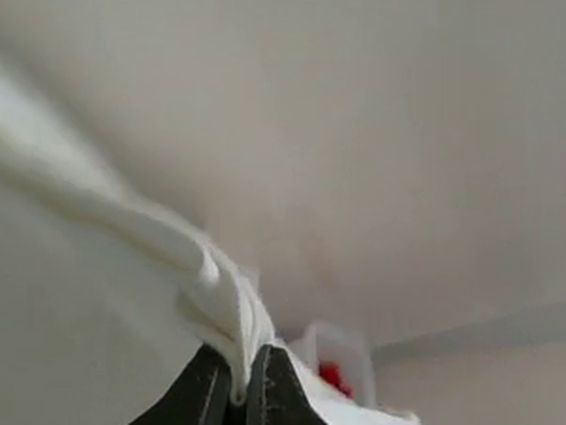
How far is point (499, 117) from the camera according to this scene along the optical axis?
58.2cm

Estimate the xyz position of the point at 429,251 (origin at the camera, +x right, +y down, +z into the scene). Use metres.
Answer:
(0.156, 0.042, 0.787)

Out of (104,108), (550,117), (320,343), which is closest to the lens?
(104,108)

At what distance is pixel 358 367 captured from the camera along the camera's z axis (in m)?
1.03

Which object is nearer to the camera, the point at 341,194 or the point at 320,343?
the point at 341,194

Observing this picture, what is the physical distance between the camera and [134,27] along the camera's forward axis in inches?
17.85

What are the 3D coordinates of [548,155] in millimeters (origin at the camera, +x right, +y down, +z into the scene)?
(227, -48, 641)

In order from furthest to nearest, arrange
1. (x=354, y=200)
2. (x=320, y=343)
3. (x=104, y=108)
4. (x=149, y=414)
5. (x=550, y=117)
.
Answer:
(x=320, y=343) → (x=354, y=200) → (x=550, y=117) → (x=104, y=108) → (x=149, y=414)

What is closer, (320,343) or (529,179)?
(529,179)

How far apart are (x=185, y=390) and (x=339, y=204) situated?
56.8cm

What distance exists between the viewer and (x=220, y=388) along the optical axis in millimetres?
116

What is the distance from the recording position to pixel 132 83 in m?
0.50

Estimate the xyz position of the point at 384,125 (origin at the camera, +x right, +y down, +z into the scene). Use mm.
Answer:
(77, -66, 574)

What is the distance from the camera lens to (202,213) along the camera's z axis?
66.3 centimetres

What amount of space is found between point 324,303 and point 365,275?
8.6 cm

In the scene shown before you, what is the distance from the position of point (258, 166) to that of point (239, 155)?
0.95 inches

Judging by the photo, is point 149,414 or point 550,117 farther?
point 550,117

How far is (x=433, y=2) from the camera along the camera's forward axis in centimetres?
46.5

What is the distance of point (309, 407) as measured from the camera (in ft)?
0.34

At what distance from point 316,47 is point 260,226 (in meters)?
0.24

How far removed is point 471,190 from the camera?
68.1 centimetres

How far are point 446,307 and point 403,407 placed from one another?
17.5 centimetres

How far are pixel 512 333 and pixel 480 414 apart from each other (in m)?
0.12
